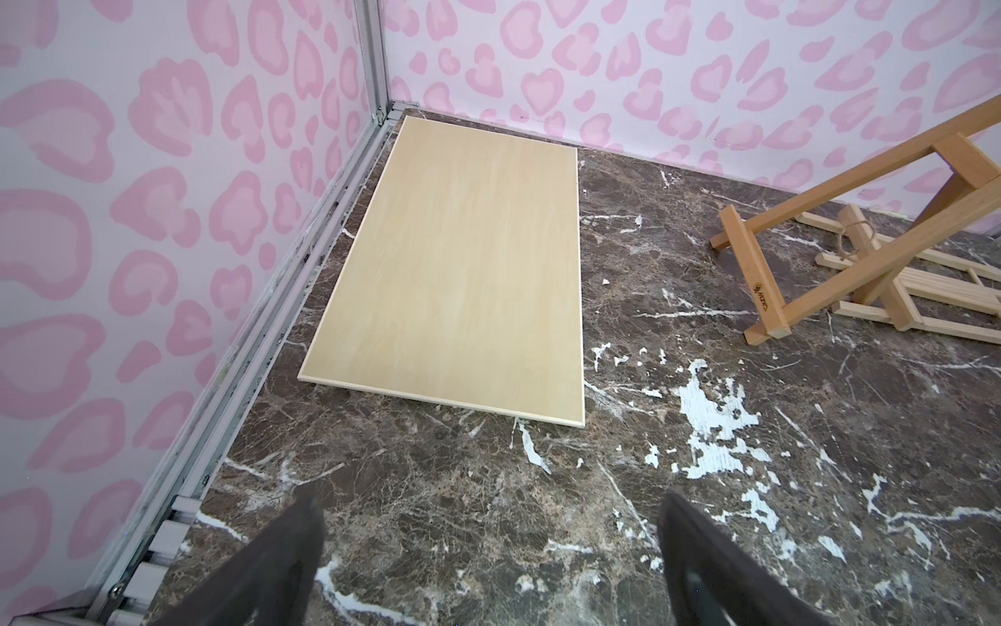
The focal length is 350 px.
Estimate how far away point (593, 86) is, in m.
0.599
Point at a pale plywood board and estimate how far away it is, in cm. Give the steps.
Pixel: (450, 322)
Edge pixels: (352, 247), (579, 286)
Span in pixels = √((579 - 352)² + (286 - 247)²) = 230 px
Actual span ≈ 29.9 cm
Distance from the camera = focal length · actual span / span in pixels = 350 · 29.9 / 230 = 45.5 cm
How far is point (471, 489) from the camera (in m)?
0.335
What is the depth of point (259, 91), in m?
0.390
